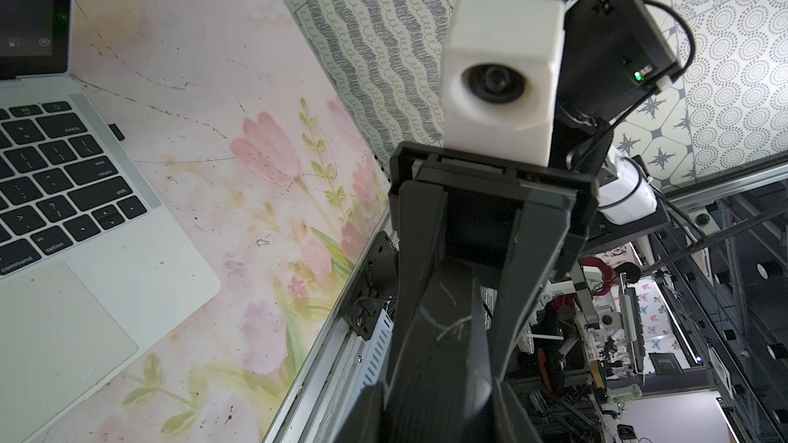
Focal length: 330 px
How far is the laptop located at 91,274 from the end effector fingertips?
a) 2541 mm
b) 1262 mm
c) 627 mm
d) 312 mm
d

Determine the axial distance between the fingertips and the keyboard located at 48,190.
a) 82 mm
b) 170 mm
b

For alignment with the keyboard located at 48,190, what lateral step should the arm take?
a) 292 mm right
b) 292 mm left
b

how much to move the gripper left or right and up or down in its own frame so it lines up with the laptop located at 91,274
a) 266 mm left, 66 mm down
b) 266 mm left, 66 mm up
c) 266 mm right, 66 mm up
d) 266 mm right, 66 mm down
a

